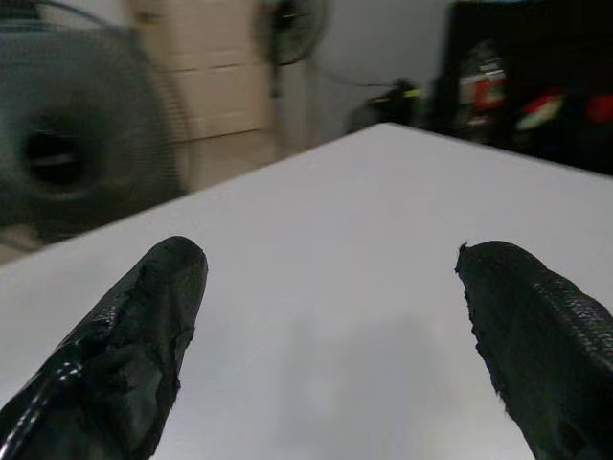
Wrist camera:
**Question:** Find the distance between the point at 543,404 and the camera. (Unit: centimeters) Just the number.
**Answer:** 6.9

**Question:** Say the depth of the point at 340,409. (Unit: centimeters) Just the number.
**Answer:** 22.2

**Question:** Between the point at 514,336 and the point at 8,155, which is further from where the shot was taken?
**Answer:** point at 8,155

**Question:** Can you tell how far the point at 541,311 is from the camera, in centimeters? Just the number.
**Answer:** 6.8

**Question:** What is the depth value of the point at 148,411, in centimeters? Just the number.
**Answer:** 6.7

**Question:** Give the 3D distance separating the point at 547,418 and the point at 8,155. (Unit: centimeters) Just the number.
**Answer:** 79.6

**Question:** camera to the point at 547,418 distance pls
(Unit: centimeters) Just the number.
**Answer:** 6.8

